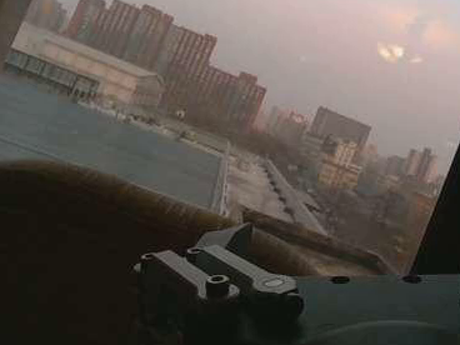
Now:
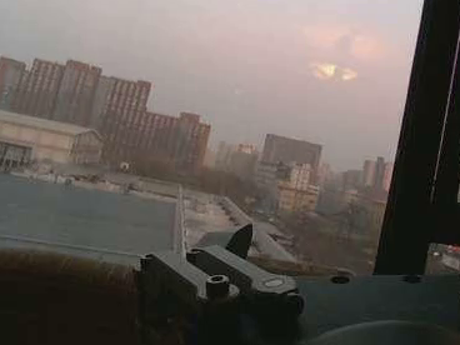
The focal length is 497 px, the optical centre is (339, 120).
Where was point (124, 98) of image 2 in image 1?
[190, 49]
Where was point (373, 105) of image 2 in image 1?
[435, 95]
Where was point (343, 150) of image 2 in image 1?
[392, 135]
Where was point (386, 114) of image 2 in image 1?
[447, 106]
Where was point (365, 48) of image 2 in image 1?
[438, 35]
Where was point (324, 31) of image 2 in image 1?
[398, 11]
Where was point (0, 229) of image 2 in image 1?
[61, 153]
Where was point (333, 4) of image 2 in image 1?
out of view
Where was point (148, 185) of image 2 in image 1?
[200, 136]
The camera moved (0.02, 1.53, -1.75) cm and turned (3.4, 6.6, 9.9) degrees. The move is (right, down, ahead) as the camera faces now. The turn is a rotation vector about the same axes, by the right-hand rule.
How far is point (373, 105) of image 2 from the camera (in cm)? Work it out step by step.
Match in image 1: (435, 95)
Lens distortion: small
Without the rotation = (435, 95) rotated by (-3.4, -6.6, -9.9) degrees = (374, 114)
Disparity in y = 114 - 105 = 9 px, too small to triangulate
Estimated depth: about 91.9 cm
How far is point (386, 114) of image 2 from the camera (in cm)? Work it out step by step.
Match in image 1: (447, 106)
Lens distortion: small
Without the rotation = (447, 106) rotated by (-3.4, -6.6, -9.9) degrees = (387, 122)
Disparity in y = 122 - 114 = 8 px, too small to triangulate
Estimated depth: about 92.7 cm
